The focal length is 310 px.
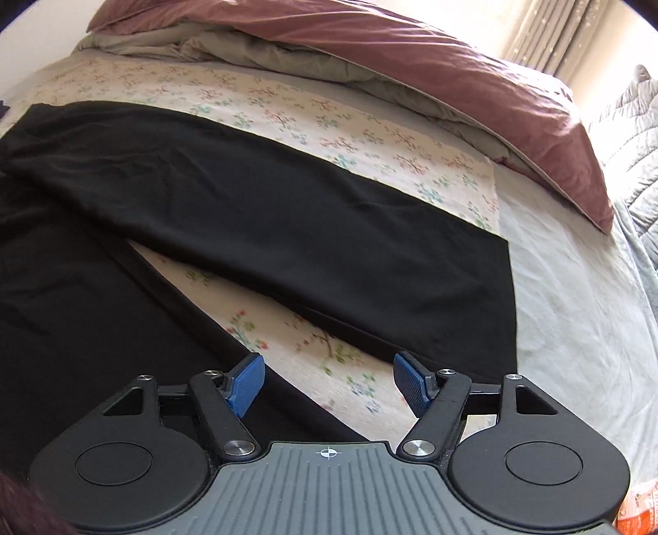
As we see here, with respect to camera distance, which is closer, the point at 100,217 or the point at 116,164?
the point at 100,217

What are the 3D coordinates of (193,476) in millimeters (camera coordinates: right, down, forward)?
(-26, 36, 45)

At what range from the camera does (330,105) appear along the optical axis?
1.655 feet

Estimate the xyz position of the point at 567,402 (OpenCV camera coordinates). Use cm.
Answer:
(27.5, 13.8, 25.7)

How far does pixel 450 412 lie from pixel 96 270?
29.0cm

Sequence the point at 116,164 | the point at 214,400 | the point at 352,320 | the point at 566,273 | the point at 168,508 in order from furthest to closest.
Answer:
the point at 566,273 > the point at 116,164 > the point at 352,320 > the point at 214,400 > the point at 168,508

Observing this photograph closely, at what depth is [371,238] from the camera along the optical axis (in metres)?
0.316

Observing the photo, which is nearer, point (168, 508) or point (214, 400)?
point (168, 508)

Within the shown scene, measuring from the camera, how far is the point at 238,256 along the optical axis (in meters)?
0.256

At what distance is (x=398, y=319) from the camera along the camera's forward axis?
0.879 feet

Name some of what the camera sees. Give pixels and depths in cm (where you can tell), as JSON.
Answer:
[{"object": "pale grey cover", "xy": [576, 309], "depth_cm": 34.6}, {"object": "floral sheet", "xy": [337, 124], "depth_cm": 46.3}, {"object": "orange packet", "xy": [640, 515]}]

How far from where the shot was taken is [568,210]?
0.521 m

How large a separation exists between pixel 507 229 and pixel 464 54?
41.5cm

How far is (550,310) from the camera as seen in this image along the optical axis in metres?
0.332

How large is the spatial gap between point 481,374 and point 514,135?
0.511 m

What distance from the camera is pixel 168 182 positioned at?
29.6 cm

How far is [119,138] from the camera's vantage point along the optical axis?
1.054 ft

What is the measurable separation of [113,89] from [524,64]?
7.562ft
